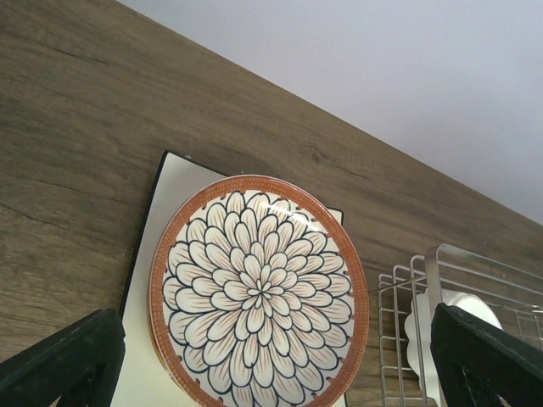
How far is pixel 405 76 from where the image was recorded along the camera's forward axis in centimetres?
42.9

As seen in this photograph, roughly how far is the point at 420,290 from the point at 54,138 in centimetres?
46.5

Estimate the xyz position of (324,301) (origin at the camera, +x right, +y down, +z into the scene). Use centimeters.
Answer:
(4.9, 9.3, 32.7)

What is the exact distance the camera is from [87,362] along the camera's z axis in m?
0.078

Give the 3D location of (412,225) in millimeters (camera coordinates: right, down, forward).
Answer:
(211, 29, 508)

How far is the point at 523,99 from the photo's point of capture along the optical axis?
0.444 meters

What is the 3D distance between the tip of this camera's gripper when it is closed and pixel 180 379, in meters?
0.157

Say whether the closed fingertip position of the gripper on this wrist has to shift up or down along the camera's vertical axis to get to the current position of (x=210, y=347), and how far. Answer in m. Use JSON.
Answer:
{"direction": "down", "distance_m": 0.075}

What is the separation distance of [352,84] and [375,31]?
8.0 cm

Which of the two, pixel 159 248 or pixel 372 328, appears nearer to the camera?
pixel 159 248

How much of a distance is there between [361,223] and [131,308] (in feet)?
1.003

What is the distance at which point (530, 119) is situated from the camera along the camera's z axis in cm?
47.5

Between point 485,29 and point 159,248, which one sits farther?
point 485,29

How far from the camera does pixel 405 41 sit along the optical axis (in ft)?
1.256

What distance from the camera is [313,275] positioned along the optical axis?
0.334 metres

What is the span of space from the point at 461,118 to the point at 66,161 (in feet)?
1.658

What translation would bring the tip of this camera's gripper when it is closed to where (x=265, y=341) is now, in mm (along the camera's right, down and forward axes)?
(-8, 81, 188)

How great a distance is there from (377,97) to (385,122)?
2.25 inches

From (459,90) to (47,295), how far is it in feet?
1.669

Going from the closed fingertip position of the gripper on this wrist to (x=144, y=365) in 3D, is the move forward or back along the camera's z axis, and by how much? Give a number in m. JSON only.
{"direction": "forward", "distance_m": 0.142}

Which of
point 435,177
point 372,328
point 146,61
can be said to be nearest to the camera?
point 146,61

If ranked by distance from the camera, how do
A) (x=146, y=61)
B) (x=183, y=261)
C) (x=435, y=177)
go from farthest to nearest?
(x=435, y=177) > (x=146, y=61) > (x=183, y=261)

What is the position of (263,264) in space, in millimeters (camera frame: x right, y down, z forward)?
(-11, 55, 310)

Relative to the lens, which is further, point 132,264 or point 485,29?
point 485,29

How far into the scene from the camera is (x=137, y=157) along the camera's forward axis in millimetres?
317

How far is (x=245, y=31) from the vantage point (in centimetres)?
39.1

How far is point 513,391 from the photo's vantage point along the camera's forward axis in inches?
2.48
